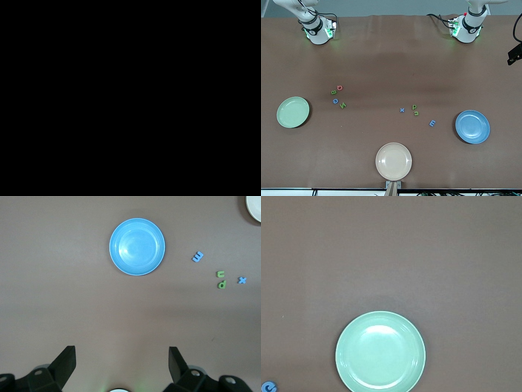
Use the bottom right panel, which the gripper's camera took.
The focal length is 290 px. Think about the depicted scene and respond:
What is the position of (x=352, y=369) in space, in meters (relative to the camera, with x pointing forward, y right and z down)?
(0.626, -0.087, 0.169)

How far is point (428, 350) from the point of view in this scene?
664 millimetres

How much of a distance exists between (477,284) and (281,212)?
1.576 feet

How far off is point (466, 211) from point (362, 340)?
1.269ft

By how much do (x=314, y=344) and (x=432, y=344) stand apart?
0.268 m

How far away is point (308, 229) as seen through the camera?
0.646 metres

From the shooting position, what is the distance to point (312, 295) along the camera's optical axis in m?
0.632

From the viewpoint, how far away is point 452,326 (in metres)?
0.680

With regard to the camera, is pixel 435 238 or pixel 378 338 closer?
pixel 378 338

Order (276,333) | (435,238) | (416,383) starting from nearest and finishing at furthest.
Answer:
(276,333) → (416,383) → (435,238)

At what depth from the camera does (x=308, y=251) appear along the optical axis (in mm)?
641

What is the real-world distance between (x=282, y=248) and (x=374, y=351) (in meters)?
0.311

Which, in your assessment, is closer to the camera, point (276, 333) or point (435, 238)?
point (276, 333)

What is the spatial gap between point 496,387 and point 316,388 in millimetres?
417

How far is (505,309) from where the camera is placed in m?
0.706

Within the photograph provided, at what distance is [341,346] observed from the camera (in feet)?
2.019

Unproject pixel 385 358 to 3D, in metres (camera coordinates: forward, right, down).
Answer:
(0.642, -0.015, 0.147)

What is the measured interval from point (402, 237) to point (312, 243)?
20.7cm

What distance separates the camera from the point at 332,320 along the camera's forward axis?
63.4 cm

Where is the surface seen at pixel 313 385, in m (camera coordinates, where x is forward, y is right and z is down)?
(0.610, -0.174, 0.204)

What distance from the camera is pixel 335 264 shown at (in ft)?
2.128

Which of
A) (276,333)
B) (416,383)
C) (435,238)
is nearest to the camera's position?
(276,333)

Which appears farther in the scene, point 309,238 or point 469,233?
point 469,233
